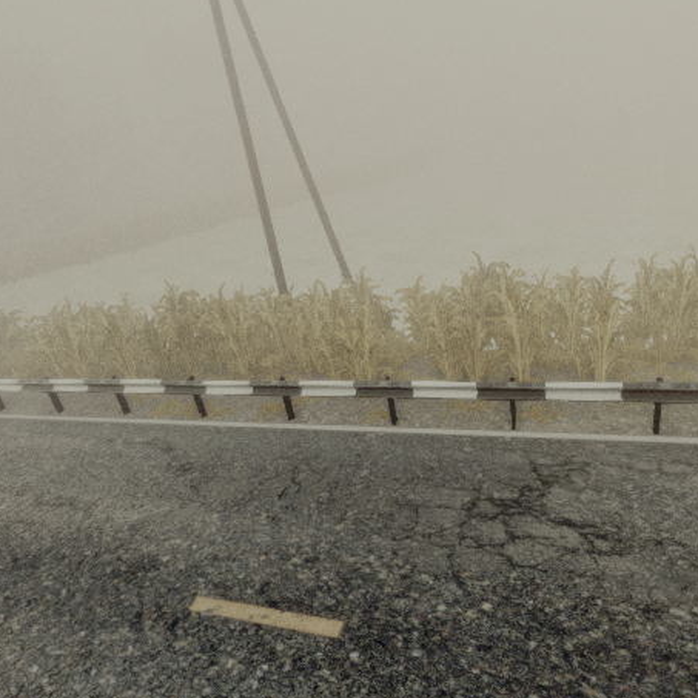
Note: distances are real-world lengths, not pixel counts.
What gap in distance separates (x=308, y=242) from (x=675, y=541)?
26.3 meters

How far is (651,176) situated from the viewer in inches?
1186

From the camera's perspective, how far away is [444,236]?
24497 millimetres

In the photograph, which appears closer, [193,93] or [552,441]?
[552,441]

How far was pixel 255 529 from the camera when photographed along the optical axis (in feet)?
20.9

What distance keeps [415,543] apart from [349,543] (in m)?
0.80

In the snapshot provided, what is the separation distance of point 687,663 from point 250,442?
6.53m

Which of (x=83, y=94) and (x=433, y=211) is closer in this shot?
(x=433, y=211)

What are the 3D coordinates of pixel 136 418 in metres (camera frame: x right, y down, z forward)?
(-4.29, 1.43, 10.37)

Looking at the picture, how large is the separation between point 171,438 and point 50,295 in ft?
81.3

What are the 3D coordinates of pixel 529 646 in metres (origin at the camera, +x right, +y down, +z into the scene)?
(1.61, 2.65, 4.21)

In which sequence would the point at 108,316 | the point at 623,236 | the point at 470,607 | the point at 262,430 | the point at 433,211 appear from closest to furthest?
the point at 470,607
the point at 262,430
the point at 108,316
the point at 623,236
the point at 433,211

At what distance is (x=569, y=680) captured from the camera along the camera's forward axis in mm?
3880

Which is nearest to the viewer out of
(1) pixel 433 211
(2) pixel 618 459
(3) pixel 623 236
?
(2) pixel 618 459

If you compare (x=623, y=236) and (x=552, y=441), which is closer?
(x=552, y=441)

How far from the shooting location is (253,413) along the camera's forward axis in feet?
32.2

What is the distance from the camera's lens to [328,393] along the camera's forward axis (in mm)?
8356

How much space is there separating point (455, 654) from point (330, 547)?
6.38 feet
